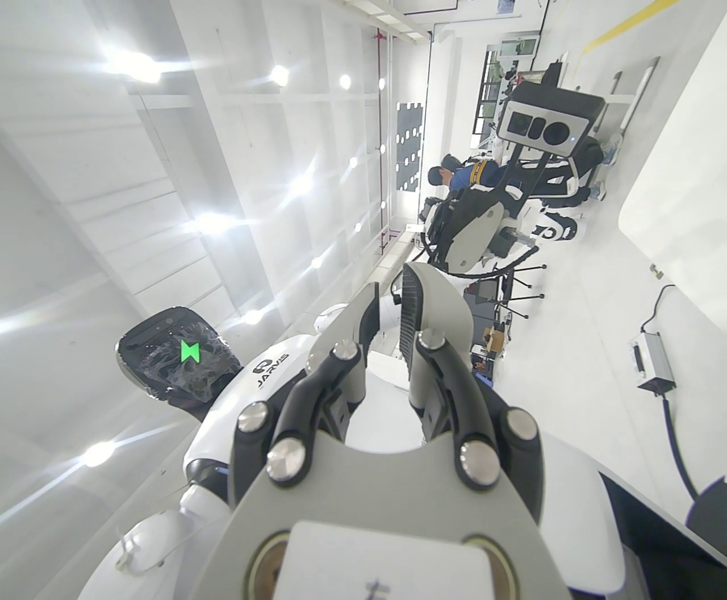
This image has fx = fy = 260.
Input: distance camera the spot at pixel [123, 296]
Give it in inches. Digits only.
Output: 149.4
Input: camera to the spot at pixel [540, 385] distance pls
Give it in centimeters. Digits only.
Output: 261.1
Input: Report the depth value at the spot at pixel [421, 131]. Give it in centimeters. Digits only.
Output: 784.6
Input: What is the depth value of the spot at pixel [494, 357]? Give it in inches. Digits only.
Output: 197.2
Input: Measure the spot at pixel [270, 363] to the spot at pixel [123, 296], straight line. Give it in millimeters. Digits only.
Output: 4989
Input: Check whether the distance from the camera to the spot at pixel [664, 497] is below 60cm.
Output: no
